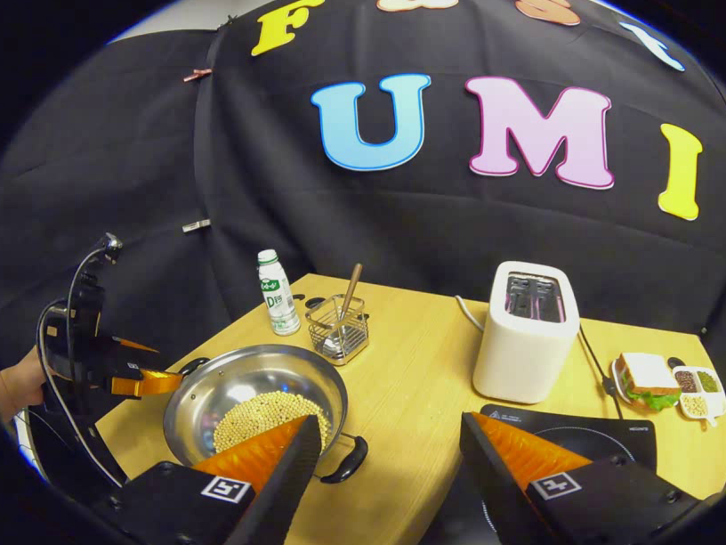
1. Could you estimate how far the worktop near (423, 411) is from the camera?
35.4 cm
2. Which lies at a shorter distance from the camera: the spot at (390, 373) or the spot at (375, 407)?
The spot at (375, 407)
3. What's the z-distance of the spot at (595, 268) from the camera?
58.9 cm
